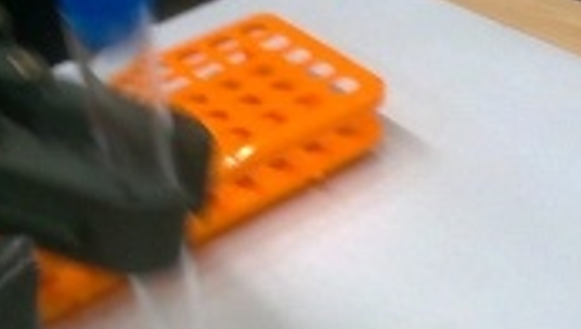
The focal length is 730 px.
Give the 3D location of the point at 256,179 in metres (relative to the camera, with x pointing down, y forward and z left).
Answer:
(0.008, 0.380, 0.017)

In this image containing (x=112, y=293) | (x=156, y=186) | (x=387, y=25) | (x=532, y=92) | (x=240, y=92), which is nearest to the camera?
(x=156, y=186)

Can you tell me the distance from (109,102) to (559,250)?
0.913 ft

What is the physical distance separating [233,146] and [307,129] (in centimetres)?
3.8

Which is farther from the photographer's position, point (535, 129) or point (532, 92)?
point (532, 92)

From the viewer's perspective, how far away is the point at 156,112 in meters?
0.129

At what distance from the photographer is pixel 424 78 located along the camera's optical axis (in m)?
0.481

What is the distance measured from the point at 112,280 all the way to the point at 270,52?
0.167m

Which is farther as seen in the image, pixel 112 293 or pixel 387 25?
pixel 387 25

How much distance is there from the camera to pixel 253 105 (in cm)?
39.6

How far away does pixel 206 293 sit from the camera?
35.2 centimetres

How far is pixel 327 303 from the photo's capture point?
33.8 centimetres

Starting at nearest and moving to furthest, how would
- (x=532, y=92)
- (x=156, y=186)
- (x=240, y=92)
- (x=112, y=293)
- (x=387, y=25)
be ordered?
(x=156, y=186) < (x=112, y=293) < (x=240, y=92) < (x=532, y=92) < (x=387, y=25)

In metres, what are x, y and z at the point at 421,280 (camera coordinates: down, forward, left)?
(0.055, 0.342, -0.062)

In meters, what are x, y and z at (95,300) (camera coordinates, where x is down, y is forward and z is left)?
(0.067, 0.357, 0.096)

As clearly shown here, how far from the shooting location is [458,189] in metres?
0.390

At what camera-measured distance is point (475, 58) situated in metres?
0.493

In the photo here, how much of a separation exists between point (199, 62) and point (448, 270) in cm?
19.2

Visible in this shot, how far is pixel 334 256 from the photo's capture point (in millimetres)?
361

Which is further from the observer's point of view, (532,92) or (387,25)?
(387,25)

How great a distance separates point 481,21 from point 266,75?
19.2 centimetres

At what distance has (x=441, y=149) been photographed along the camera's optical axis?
42.0cm
